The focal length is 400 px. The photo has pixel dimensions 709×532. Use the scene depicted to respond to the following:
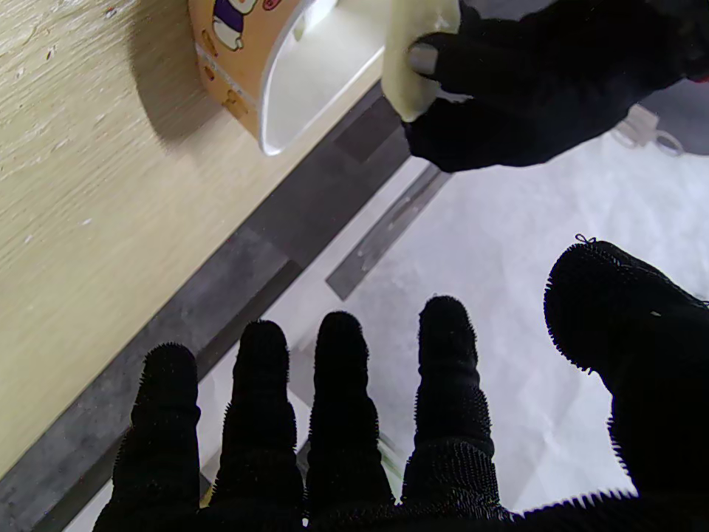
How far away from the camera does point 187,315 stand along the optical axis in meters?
0.454

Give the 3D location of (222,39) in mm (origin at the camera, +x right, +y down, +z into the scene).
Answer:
(-62, -106, 190)

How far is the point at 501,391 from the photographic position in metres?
0.482

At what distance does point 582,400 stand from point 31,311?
1.798 feet

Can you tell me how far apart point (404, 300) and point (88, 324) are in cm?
33.5

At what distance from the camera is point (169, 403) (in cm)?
10.5

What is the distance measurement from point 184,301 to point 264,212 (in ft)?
0.464

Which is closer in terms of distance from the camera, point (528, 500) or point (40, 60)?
point (40, 60)

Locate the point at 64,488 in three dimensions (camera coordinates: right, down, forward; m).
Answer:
(-0.276, 0.211, 0.381)

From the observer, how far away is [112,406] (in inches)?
16.02

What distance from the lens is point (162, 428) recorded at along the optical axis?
99mm

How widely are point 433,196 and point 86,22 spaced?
1.520 ft

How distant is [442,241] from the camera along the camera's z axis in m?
0.543

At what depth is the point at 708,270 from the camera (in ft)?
1.898

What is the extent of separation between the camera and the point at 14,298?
0.223 metres

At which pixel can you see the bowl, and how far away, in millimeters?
(267, 66), 184 millimeters

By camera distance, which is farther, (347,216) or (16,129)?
(347,216)

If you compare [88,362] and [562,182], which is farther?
[562,182]
